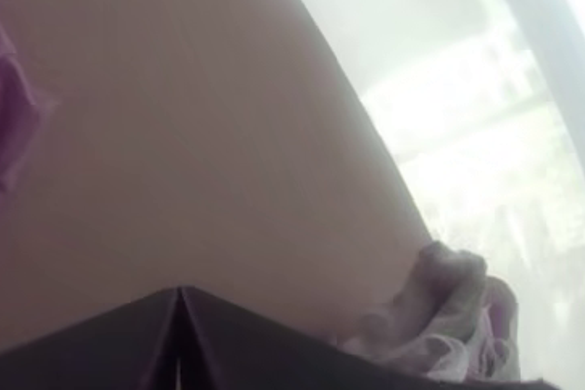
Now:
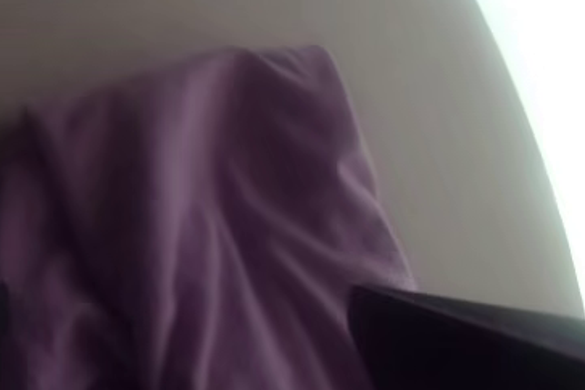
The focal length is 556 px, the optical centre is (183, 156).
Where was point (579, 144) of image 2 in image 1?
out of view
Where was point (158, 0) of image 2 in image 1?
out of view
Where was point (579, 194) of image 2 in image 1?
out of view
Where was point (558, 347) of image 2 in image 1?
on the gripper
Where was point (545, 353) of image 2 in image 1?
on the gripper
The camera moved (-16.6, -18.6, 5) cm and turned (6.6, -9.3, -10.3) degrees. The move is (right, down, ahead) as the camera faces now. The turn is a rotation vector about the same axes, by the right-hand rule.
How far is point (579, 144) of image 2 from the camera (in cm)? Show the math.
Match in image 1: out of view, so can't triangulate
Estimated depth ≈ 49.4 cm
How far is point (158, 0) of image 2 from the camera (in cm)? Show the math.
Match in image 1: out of view, so can't triangulate
Estimated depth ≈ 20.9 cm
